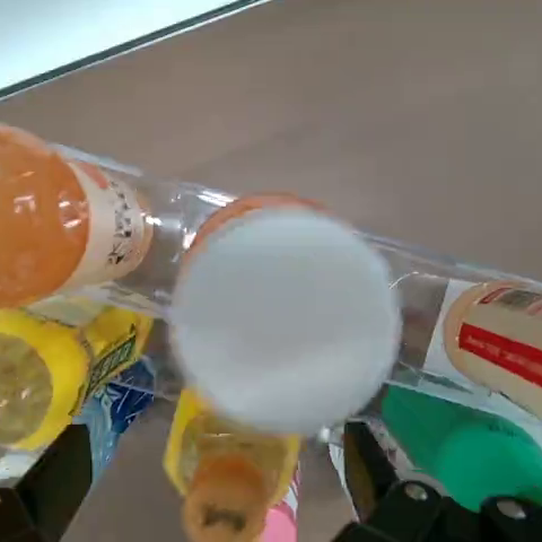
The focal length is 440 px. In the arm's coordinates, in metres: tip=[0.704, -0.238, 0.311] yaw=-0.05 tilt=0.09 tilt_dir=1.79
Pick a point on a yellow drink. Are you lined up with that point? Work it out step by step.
Yellow drink: at (223, 469)
Spot straight below the gripper: (245, 315)
Error right in the picture ~ -0.001 m
Error up in the picture ~ -0.022 m
Picture right, in the arm's axes = (cos(yaw), sin(yaw)) = (cos(-0.05), sin(-0.05)) = (0.999, -0.050)
Picture up, in the arm's axes = (-sin(yaw), cos(yaw)) = (0.050, 0.999)
Move = error right * picture right + error up * picture up = -0.001 * (0.999, -0.050) + (-0.022) * (0.050, 0.999) = (-0.002, -0.022) m
New position = tip + move = (0.704, -0.238) + (-0.002, -0.022) = (0.702, -0.260) m
Length of the move = sqrt((-0.002)**2 + (-0.022)**2) = 0.022 m
Lined up (within 0.02 m)? 0.022 >= 0.02, so no
